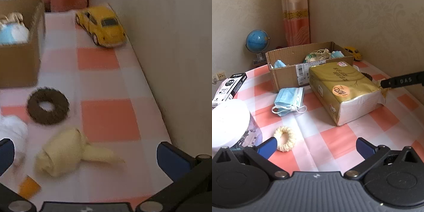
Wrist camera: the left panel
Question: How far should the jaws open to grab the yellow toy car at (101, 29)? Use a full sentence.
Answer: The real width of the yellow toy car at (101, 29) is roughly 53 millimeters.

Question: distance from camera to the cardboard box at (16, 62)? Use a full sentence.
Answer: In this image, the depth of the cardboard box at (16, 62) is roughly 231 millimeters.

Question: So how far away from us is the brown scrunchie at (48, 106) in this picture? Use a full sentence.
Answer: Measured from the camera, the brown scrunchie at (48, 106) is 229 millimeters away.

